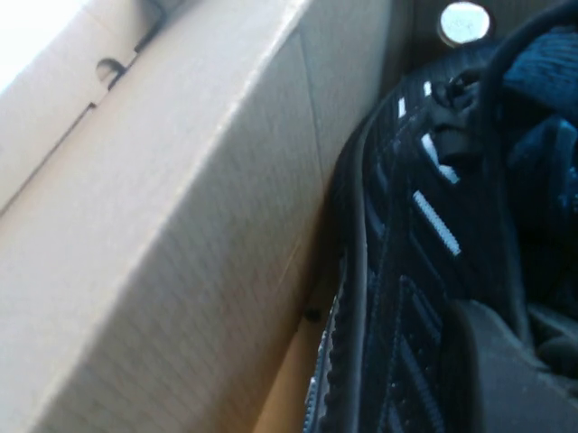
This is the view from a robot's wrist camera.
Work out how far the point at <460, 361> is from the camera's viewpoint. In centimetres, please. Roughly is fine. ~8 cm
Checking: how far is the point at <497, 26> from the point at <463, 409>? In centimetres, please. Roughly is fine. ~24 cm
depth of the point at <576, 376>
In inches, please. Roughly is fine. ~3 in
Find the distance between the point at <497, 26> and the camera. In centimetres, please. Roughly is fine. ~26 cm
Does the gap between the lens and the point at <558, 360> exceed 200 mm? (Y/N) N
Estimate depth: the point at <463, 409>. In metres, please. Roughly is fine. ~0.07 m
